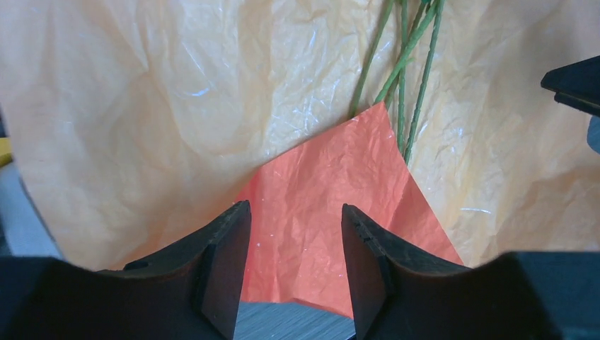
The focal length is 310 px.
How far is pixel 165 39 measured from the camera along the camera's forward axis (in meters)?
0.180

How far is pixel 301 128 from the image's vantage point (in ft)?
0.802

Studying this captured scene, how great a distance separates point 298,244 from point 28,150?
0.183m

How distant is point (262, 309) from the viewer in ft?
0.830

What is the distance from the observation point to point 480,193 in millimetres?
317

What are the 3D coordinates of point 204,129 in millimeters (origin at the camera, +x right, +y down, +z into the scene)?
(-65, -28, 207)

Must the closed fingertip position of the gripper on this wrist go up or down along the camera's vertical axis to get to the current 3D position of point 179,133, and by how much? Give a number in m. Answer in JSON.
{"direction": "up", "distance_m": 0.043}

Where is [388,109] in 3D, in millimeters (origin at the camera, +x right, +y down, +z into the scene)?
(77, -53, 266)

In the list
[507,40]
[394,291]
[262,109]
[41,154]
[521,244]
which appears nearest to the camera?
[394,291]

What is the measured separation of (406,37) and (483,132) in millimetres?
130

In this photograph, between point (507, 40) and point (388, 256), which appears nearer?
point (388, 256)

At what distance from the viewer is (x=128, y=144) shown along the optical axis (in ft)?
0.602

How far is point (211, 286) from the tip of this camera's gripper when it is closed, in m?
0.070

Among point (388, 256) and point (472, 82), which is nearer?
point (388, 256)

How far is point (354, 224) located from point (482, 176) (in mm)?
263

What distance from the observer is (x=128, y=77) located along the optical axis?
17.6 cm

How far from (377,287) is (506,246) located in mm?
345

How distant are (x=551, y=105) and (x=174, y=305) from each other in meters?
0.421

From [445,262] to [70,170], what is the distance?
192mm

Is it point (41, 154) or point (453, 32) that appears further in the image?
point (453, 32)

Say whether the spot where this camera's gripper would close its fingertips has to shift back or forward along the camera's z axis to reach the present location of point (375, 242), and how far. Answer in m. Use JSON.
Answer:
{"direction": "back", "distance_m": 0.056}

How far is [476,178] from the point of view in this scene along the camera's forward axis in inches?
12.29

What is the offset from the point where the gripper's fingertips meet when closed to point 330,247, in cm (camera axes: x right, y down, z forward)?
(2.9, 4.7, 11.2)

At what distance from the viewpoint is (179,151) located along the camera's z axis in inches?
7.97

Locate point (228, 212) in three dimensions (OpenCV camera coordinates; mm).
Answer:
(-30, 17, 128)

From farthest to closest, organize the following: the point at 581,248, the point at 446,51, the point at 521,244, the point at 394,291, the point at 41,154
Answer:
the point at 581,248 > the point at 521,244 > the point at 446,51 > the point at 41,154 > the point at 394,291

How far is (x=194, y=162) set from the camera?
0.210 metres
